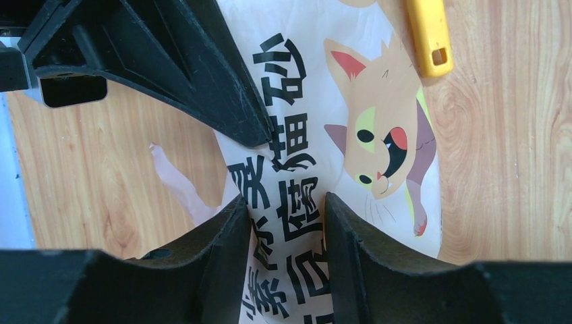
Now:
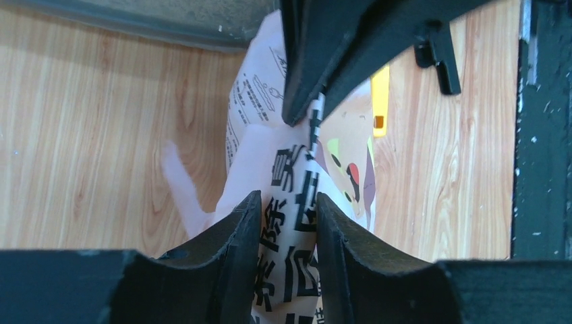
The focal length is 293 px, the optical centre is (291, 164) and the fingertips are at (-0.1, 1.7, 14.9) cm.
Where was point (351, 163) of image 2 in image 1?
[393, 128]
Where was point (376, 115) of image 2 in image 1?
[434, 50]
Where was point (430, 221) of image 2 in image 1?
[544, 156]
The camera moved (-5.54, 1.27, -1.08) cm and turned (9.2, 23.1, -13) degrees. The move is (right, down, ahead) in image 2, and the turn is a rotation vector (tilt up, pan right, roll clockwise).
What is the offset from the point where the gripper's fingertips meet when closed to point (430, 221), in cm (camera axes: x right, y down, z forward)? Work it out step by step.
Match in image 1: (544, 156)
Lens distortion: small
Without the rotation = (544, 156) rotated by (-9.2, -23.1, 13) degrees = (380, 235)
Shift in x = 380 - 430 = -50 px
Pixels from centre = 380 - 291 = 89 px
Depth = (focal length × move right - pixels from centre × move ahead) / shift = (293 × (-5.54) - 89 × (-1.08)) / (-50) = (-1623.22 - (-96.12)) / (-50) = -1527.1 / (-50) = 30.5 cm
Right of the camera ≈ 14.6 cm
Down from the camera ≈ 5.9 cm
From the fingertips = (right, down, depth) - fingertips = (14.6, 5.9, 30.5) - (-0.1, 1.7, 14.9) = (14.7, 4.2, 15.6) cm
Between the fingers? no
